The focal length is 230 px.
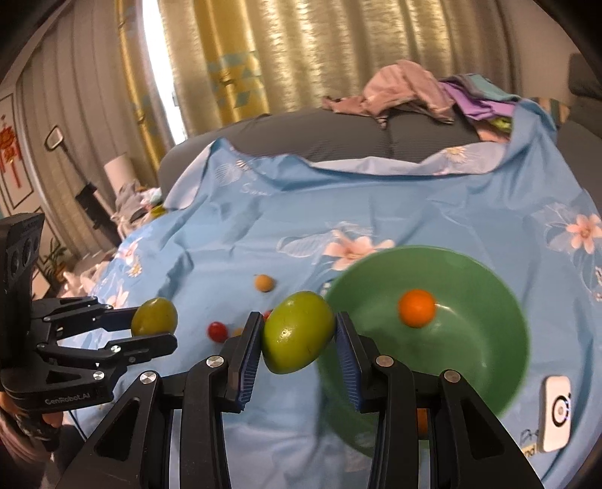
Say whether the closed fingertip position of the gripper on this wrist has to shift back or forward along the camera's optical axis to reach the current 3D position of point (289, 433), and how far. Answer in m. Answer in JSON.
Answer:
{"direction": "forward", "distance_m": 0.030}

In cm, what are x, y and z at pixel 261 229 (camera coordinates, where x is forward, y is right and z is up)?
(45.1, -7.5, 5.7)

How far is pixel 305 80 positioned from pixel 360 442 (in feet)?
3.698

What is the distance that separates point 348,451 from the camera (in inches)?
5.95

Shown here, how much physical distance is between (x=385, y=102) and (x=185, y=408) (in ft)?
2.168

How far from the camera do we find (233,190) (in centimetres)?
61.3

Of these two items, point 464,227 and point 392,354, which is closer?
point 392,354

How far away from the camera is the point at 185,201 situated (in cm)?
68.0

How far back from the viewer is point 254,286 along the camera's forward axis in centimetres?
35.2

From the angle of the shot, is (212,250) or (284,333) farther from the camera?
(212,250)

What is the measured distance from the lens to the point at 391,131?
1.700 ft

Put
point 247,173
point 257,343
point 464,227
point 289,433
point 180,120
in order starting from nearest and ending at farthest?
point 257,343 → point 289,433 → point 464,227 → point 247,173 → point 180,120

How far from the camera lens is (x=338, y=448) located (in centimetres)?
15.5

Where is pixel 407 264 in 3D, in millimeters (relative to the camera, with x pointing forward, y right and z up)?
(246, 123, -7)

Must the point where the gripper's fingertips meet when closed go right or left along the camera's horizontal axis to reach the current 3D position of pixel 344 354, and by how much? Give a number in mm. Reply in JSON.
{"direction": "right", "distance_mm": 18}

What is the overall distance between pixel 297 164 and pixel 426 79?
1.367 ft

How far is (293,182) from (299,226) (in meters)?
0.199

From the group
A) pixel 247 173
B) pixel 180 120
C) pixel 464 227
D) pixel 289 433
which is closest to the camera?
pixel 289 433

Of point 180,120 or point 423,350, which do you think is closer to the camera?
point 423,350

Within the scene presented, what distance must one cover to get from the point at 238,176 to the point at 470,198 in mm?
601

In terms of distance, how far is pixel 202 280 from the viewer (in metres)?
0.385

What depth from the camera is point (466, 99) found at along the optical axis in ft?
1.269

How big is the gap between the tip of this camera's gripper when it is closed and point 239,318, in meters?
0.203

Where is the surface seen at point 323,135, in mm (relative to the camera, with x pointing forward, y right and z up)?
(556, 62, 326)

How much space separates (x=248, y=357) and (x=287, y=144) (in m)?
0.598

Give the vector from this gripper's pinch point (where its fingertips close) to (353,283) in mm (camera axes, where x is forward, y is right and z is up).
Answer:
(110, 56, 10)

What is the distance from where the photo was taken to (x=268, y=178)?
58.4 cm
